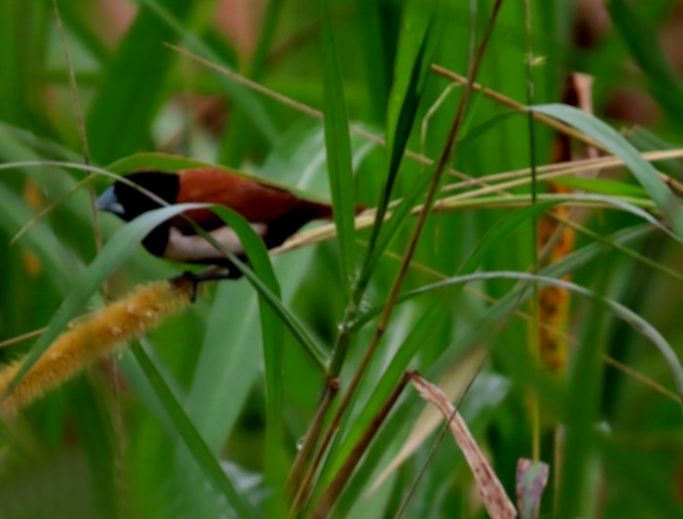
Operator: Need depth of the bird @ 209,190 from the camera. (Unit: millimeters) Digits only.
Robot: 842
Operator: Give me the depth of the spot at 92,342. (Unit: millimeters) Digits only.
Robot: 652
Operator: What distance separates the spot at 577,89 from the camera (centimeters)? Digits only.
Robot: 91.4
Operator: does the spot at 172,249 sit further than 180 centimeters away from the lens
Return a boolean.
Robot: false
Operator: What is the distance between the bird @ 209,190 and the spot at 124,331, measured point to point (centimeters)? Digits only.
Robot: 17.9
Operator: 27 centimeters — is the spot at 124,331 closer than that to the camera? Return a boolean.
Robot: false
